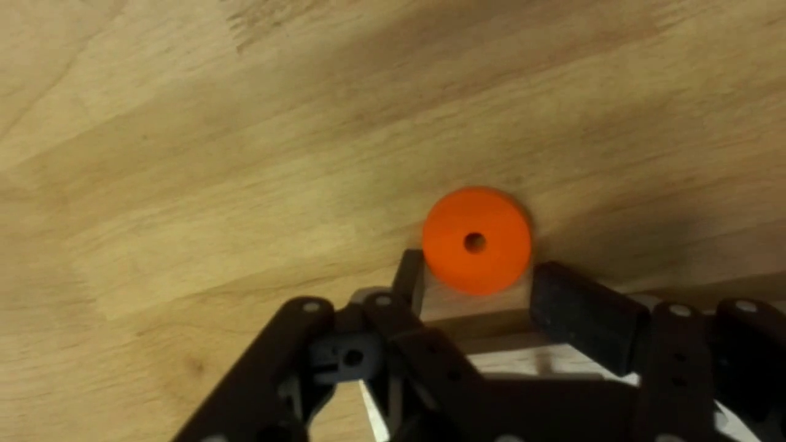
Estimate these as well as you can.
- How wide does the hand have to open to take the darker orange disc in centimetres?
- ~3.6 cm
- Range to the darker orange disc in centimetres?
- ~15.0 cm
